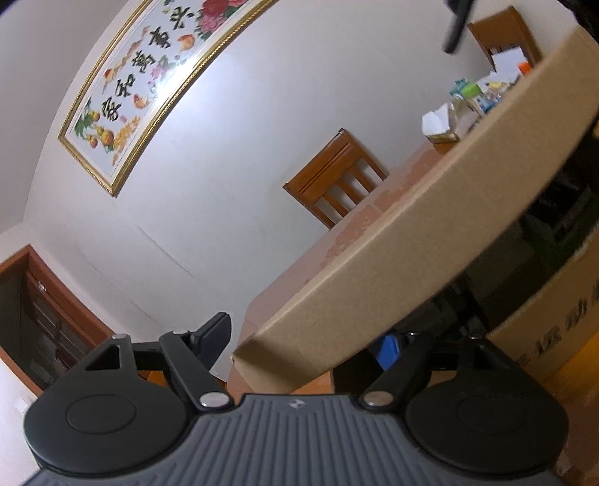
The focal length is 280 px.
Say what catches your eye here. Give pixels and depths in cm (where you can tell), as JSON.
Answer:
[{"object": "brown slatted wooden chair", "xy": [336, 175], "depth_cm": 117.3}, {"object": "large brown corrugated cardboard box", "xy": [543, 336]}]

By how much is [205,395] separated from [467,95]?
26.35 inches

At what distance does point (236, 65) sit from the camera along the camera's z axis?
105.0cm

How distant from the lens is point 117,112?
1137 mm

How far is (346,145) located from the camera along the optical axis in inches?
44.56

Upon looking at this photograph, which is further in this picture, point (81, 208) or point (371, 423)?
point (81, 208)

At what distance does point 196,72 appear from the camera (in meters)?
1.057

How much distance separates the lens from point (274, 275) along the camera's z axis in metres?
1.463

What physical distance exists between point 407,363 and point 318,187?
1.156 meters

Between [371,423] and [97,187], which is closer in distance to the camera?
[371,423]

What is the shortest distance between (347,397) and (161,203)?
1.502 meters

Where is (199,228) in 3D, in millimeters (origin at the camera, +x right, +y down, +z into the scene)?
(-505, -126, 1384)

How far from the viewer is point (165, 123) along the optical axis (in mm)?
1167

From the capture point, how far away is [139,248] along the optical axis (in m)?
1.464

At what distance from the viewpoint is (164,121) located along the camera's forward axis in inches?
45.82

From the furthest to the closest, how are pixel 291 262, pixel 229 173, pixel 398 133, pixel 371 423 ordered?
pixel 291 262
pixel 229 173
pixel 398 133
pixel 371 423

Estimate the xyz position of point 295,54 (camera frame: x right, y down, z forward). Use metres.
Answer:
(-0.008, -0.884, 1.019)

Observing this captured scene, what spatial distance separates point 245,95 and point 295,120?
26.1 cm
